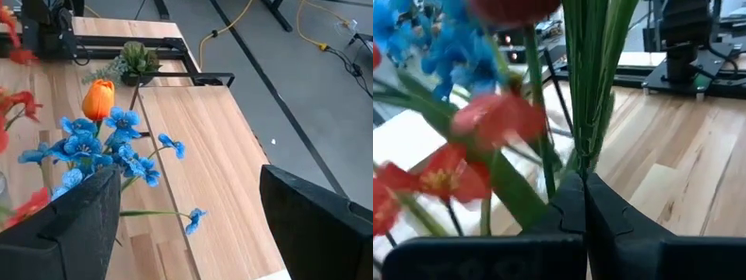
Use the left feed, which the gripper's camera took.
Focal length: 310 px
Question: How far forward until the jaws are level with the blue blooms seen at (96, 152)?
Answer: 154 millimeters

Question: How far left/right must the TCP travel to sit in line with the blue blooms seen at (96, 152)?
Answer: 75 millimeters left

